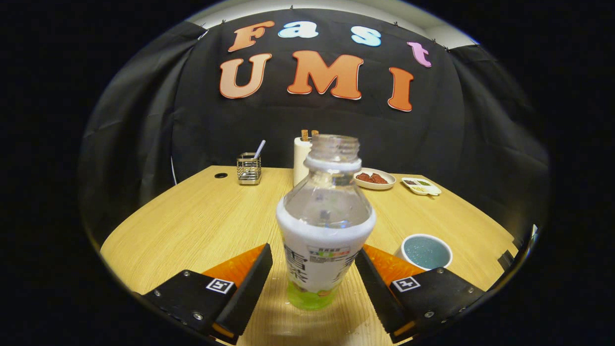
Depth-wise, which is further back, point column 347, row 203 or point column 255, row 70?
[A] point column 347, row 203 [B] point column 255, row 70
B
Depth-wise, which is further back, point column 401, row 241 or point column 437, row 160?
[A] point column 401, row 241 [B] point column 437, row 160
B
Depth-wise, which is further back, point column 449, row 141 or point column 429, row 89?
[A] point column 429, row 89 [B] point column 449, row 141
B
What's the camera depth reading for point column 377, row 243?
[A] 252 mm [B] 477 mm [C] 903 mm
A
